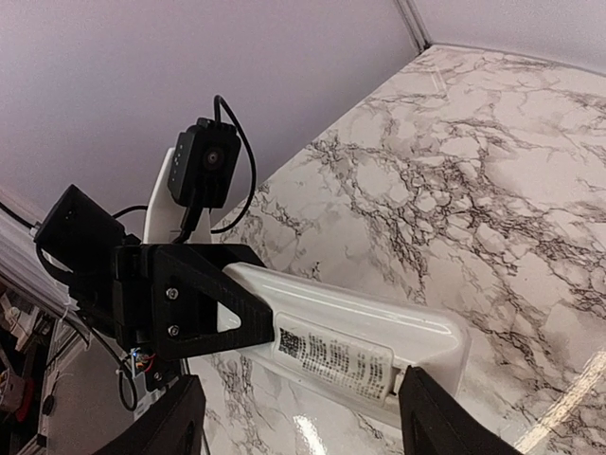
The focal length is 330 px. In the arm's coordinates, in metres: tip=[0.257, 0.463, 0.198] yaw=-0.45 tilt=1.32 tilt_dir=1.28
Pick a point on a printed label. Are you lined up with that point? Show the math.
Printed label: at (350, 364)
Where the gripper would land if it went straight down: (343, 407)
Gap right in the image ≈ 0.008 m
Gap up in the image ≈ 0.013 m
Image right, in the arm's axes = (cos(yaw), sin(yaw)) = (cos(-0.45), sin(-0.45)) = (0.900, -0.435)
Image up, in the arm's axes = (-sin(yaw), cos(yaw)) = (0.435, 0.900)
Move = gap right × image right + gap up × image up = 0.008 × (0.900, -0.435) + 0.013 × (0.435, 0.900) = (0.013, 0.008) m
New position = tip + move = (0.257, 0.463) + (0.013, 0.008) = (0.270, 0.471) m
Length of the move = √(0.013² + 0.008²) = 0.015 m
Lined up (within 0.02 m)? 0.015 < 0.02, so yes
